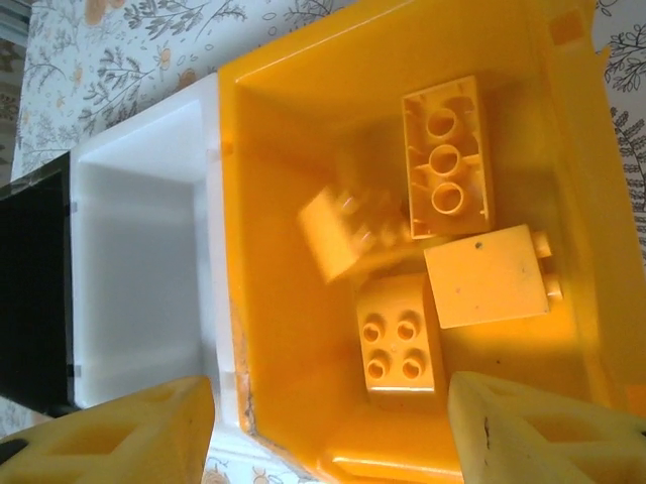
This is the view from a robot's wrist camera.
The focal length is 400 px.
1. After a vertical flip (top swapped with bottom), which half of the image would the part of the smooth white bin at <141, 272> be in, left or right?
Left.
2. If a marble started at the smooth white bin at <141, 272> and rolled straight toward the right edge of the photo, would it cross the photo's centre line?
Yes.
